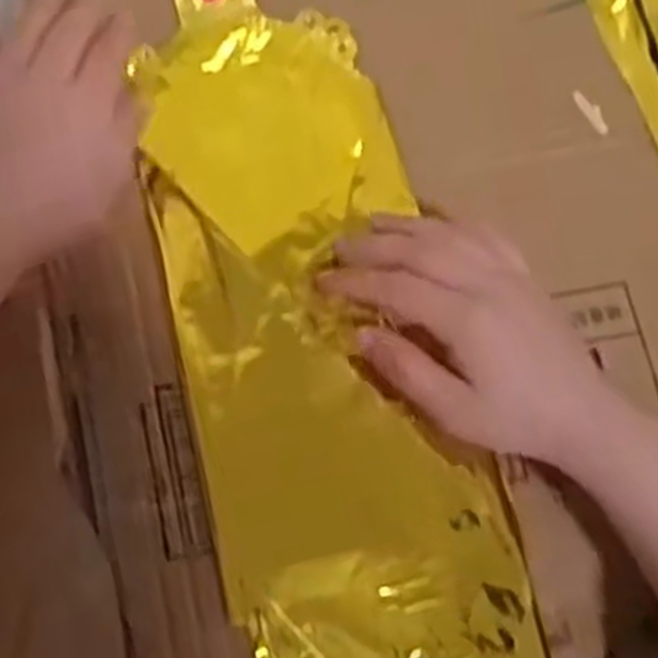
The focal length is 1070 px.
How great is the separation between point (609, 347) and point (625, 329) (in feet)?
0.040

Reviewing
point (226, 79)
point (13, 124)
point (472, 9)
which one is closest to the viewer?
point (13, 124)

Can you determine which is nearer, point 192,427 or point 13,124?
point 13,124

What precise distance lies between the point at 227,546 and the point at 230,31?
26.8 centimetres

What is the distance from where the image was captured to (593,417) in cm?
46.8

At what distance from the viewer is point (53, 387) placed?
0.503 metres

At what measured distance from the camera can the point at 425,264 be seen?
0.475 metres

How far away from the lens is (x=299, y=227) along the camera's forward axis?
533 mm

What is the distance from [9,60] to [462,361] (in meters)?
0.240

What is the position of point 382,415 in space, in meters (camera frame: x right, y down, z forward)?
(0.025, 0.041, 0.511)

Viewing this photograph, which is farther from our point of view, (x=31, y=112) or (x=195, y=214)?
(x=195, y=214)

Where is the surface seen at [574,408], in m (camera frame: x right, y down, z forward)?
(0.104, 0.034, 0.466)

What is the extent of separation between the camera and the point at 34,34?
1.568 feet

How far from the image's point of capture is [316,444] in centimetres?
50.4

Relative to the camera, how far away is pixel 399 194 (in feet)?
1.784

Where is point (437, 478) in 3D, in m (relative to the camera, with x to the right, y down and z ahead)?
(0.050, 0.070, 0.506)

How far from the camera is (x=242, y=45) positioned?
1.845 feet

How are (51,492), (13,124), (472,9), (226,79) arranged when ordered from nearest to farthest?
(13,124), (51,492), (226,79), (472,9)

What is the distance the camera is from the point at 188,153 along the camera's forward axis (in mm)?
539

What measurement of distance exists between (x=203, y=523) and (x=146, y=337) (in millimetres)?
93

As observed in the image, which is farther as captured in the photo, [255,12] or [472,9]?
[472,9]

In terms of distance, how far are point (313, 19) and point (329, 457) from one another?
0.780 feet

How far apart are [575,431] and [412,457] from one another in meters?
0.080
